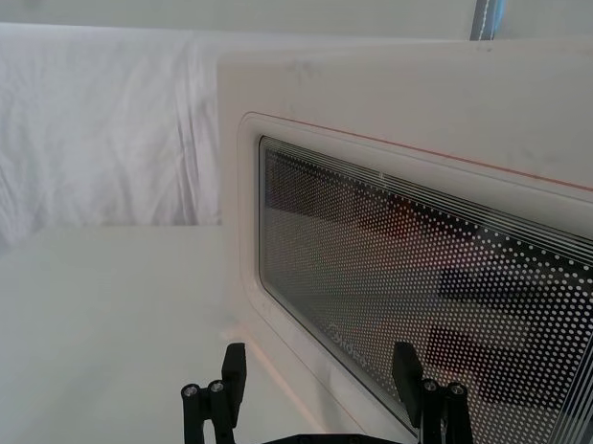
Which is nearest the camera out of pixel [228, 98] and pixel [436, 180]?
pixel [436, 180]
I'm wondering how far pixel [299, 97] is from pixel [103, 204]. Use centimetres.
around 56.7 cm
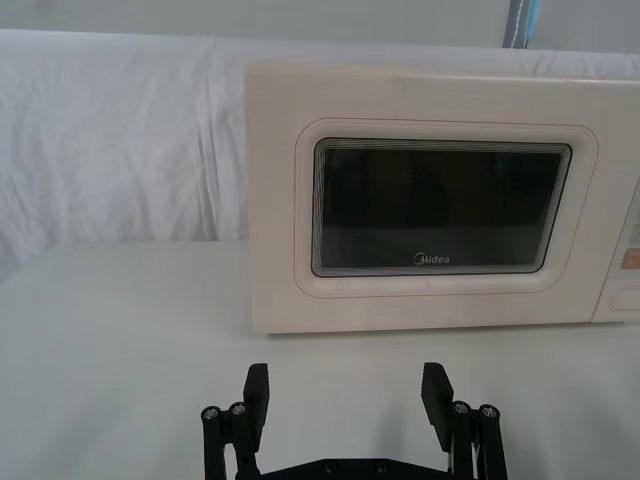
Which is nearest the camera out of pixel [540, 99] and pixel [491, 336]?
pixel [540, 99]
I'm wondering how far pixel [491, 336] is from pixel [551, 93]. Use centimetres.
around 22.9 cm
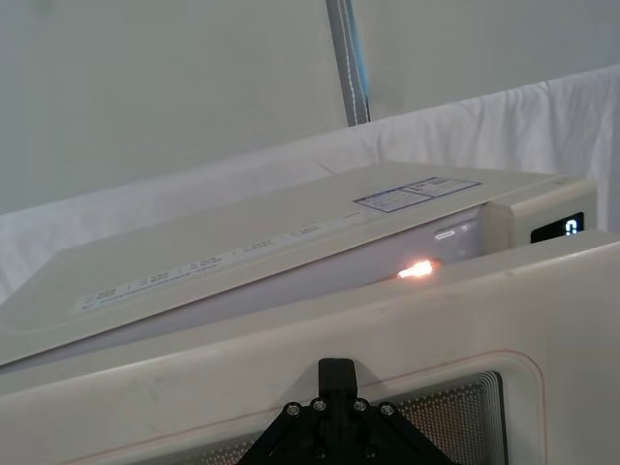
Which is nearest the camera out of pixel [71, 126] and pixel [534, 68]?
pixel [71, 126]
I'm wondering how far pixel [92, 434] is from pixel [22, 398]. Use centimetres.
around 3.3 cm
